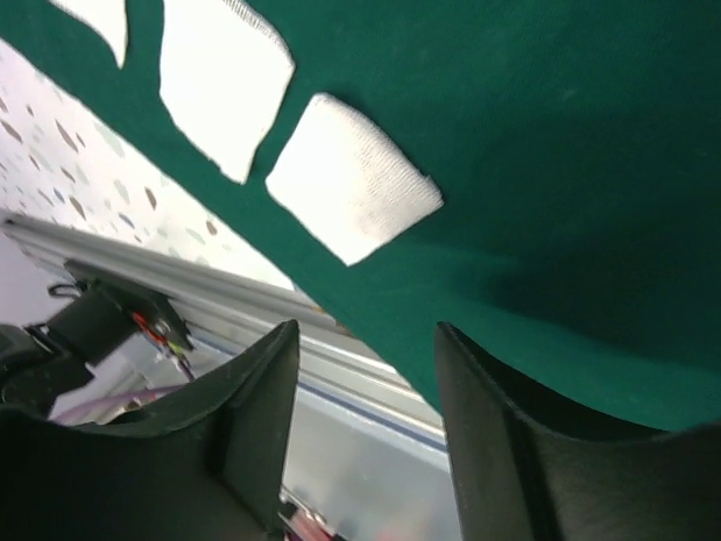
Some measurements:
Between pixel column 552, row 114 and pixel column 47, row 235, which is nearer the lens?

Pixel column 552, row 114

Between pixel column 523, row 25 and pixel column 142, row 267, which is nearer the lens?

Pixel column 523, row 25

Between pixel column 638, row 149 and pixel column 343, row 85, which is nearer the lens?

Pixel column 638, row 149

